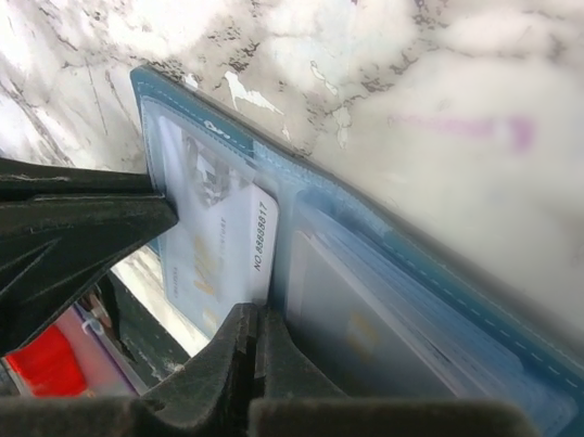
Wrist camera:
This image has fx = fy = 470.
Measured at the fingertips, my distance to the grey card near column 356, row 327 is 42 millimetres.
